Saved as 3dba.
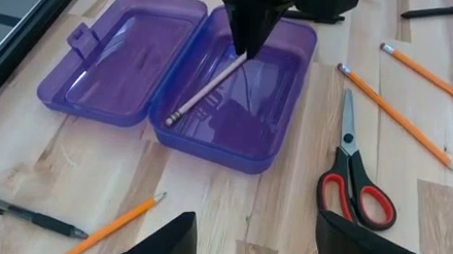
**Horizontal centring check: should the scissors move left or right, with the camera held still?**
left

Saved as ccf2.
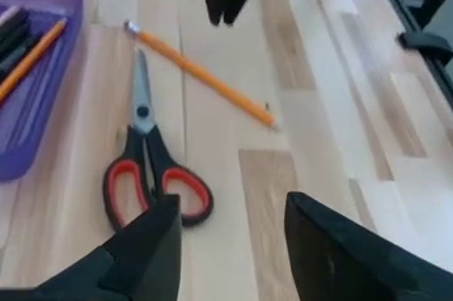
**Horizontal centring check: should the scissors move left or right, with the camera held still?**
right

